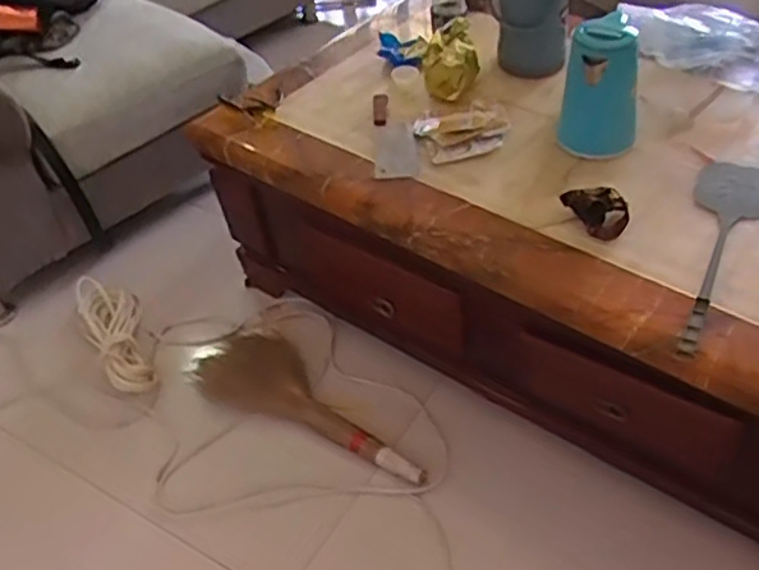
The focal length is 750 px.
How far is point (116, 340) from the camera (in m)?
1.732
